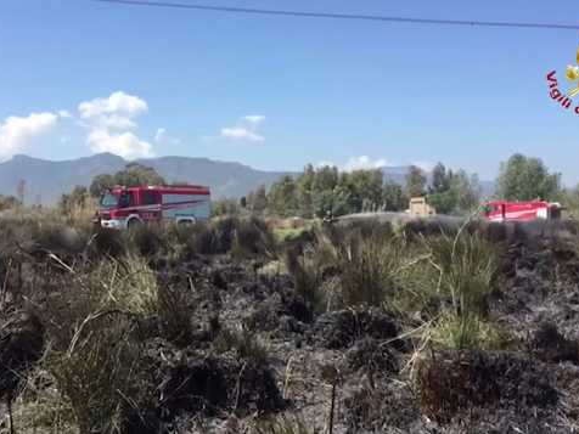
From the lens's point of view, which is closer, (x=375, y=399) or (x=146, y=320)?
(x=375, y=399)

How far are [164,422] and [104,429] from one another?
47cm

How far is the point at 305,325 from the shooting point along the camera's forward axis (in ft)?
20.2

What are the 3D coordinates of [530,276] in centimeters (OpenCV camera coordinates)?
(347, 86, 893)

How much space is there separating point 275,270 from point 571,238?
6051mm

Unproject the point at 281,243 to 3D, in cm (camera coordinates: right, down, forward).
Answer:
(-16, 53, 1210)

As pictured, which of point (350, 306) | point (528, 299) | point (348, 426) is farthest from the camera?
point (528, 299)

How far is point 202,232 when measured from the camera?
46.0ft

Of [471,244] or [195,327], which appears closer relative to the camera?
[195,327]

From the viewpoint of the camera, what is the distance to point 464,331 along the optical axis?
4.81 m

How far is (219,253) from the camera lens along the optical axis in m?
13.1

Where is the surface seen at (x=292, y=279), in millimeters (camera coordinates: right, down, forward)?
(36, 782, 7695)

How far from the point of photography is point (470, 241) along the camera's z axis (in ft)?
23.3

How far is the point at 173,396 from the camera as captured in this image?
3996 millimetres

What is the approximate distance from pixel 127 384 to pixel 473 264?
4.21 metres

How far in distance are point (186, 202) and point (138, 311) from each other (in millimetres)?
31730

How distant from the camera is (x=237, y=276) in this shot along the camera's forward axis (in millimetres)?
8712

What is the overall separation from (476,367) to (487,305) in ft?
6.71

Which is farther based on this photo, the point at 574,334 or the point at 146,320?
the point at 574,334

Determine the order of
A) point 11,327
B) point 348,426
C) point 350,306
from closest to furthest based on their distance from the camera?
1. point 348,426
2. point 11,327
3. point 350,306

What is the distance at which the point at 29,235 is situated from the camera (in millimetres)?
11229

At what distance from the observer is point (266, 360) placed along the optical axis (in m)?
4.64

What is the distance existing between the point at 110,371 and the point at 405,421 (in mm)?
1809
